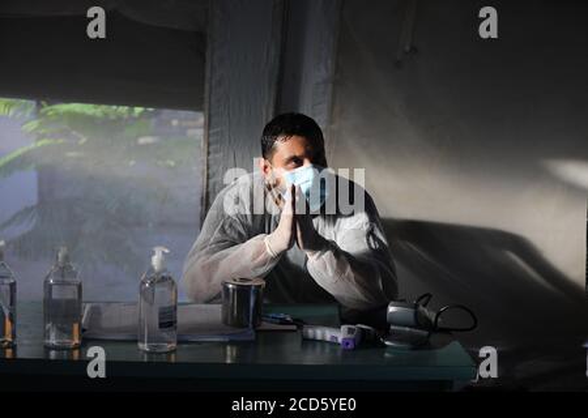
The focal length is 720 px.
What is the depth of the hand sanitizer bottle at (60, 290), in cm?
144.8
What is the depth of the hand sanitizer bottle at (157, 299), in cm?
141.6
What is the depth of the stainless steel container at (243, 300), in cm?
155.9
